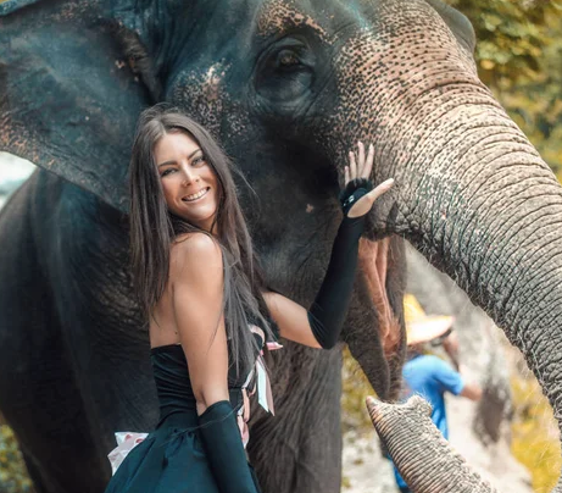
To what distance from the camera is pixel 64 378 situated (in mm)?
4833

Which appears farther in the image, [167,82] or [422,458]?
[167,82]

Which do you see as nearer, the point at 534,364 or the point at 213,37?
the point at 534,364

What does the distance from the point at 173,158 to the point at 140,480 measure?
2.33 ft

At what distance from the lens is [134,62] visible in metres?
3.94

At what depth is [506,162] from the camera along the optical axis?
118 inches

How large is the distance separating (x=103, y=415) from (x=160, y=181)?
1664 mm

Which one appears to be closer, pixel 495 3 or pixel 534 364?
pixel 534 364

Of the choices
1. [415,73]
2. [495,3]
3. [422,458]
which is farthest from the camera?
[495,3]

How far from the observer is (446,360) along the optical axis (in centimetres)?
722

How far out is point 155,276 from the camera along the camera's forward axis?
2716 millimetres

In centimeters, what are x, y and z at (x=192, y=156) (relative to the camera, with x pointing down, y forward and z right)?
(-20, 281, -20)

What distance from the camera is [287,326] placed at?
317cm

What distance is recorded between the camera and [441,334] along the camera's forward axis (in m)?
5.28

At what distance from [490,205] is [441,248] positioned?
0.18 m

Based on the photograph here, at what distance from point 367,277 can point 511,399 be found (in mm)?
4629

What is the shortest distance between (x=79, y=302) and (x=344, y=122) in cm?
129

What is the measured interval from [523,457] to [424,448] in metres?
6.10

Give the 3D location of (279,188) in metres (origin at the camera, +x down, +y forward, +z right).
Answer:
(-0.17, 3.57, 0.00)

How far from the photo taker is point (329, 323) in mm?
3110

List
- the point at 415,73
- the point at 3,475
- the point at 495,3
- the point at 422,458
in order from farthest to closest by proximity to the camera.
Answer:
the point at 3,475 > the point at 495,3 > the point at 415,73 > the point at 422,458

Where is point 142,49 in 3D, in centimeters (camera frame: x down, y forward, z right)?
(-62, 392, -44)

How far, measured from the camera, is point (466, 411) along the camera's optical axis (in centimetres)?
765
